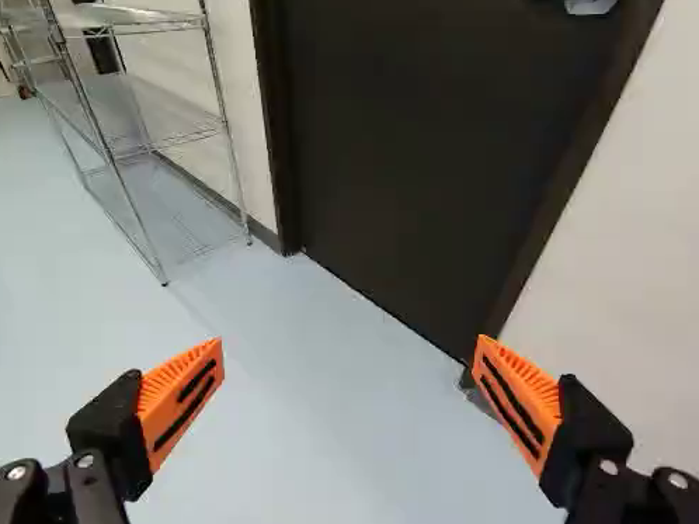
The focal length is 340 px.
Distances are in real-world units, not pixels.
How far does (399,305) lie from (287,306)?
40.6 centimetres

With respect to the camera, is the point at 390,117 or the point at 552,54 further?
the point at 390,117

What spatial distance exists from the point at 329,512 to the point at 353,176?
872 millimetres

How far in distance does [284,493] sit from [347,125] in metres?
0.954

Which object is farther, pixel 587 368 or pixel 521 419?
pixel 587 368

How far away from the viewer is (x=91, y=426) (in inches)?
4.32

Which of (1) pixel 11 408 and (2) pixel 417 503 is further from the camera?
(1) pixel 11 408

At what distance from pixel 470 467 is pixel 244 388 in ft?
2.110

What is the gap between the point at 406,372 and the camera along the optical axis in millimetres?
1023

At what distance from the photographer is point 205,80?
1.217 metres

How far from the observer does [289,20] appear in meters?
0.925

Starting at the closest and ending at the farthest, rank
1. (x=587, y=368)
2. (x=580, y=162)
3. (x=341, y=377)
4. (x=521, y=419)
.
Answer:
(x=521, y=419) → (x=580, y=162) → (x=587, y=368) → (x=341, y=377)

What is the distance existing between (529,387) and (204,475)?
91.3 cm

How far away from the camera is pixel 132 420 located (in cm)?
11.3

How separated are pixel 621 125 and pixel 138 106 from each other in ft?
4.973

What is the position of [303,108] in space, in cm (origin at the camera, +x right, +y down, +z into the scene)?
(-14.1, -47.1, 103.9)

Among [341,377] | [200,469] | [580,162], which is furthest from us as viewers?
[341,377]

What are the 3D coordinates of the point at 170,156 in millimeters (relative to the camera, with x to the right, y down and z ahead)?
(-1015, -595, 1880)

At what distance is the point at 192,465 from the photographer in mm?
806

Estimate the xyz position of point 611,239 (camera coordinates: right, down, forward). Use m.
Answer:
(0.435, -0.037, 0.563)

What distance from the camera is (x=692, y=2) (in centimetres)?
39.4

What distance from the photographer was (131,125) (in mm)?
1124

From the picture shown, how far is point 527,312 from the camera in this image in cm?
73.8
